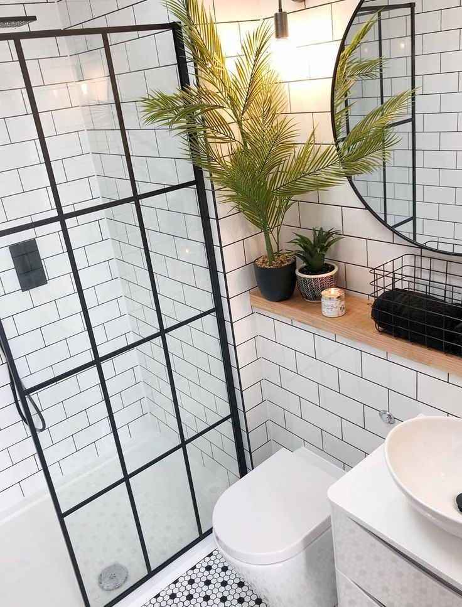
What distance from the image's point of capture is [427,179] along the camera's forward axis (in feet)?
5.27

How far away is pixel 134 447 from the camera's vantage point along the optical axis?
6.67ft

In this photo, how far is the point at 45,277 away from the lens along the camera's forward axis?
1.66 m

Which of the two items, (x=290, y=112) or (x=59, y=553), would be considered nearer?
(x=290, y=112)

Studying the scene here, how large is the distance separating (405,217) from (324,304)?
1.28ft

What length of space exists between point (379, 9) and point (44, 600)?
2559 mm

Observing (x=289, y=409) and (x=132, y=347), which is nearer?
(x=132, y=347)

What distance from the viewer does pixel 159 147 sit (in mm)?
1840

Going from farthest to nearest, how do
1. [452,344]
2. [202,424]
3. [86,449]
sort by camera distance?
[202,424] → [86,449] → [452,344]

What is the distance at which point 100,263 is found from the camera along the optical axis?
1790mm

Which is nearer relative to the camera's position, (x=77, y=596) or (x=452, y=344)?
(x=452, y=344)

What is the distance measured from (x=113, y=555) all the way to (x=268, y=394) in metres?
0.90

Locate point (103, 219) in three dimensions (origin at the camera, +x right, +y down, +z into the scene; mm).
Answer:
(-414, -274, 1760)

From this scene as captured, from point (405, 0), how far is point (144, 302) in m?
1.23

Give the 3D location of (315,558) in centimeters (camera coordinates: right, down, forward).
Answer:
(28, 84, 179)

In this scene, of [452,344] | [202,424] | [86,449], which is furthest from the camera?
[202,424]

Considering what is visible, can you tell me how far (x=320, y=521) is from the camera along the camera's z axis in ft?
5.89

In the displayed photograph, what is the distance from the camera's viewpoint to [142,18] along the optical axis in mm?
1865

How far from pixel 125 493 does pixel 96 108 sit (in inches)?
54.2

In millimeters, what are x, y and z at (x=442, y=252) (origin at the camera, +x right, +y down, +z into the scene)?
(643, -156, 1642)

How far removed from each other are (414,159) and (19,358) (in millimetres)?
1346

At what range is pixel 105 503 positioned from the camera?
200 centimetres

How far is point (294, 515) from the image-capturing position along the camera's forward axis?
6.07ft
